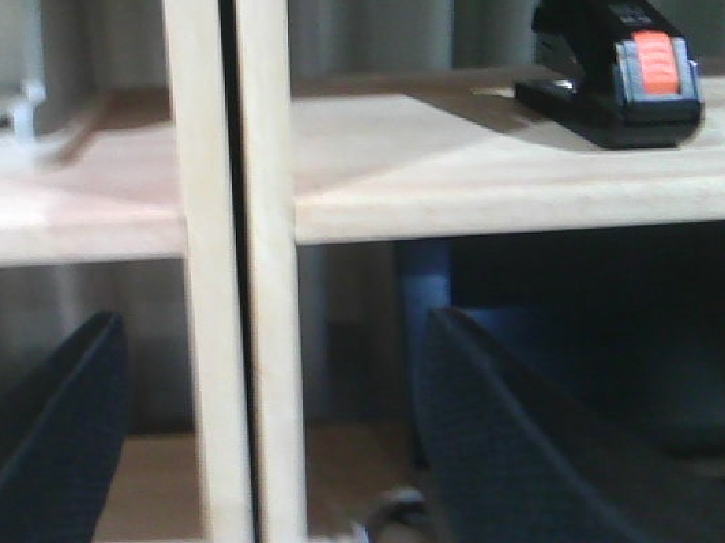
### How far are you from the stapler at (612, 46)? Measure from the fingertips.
approx. 26.7 centimetres

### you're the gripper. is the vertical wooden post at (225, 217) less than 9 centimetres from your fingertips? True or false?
false

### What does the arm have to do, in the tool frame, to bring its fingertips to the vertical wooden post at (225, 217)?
1.7 centimetres left, 3.2 centimetres down, 13.0 centimetres forward

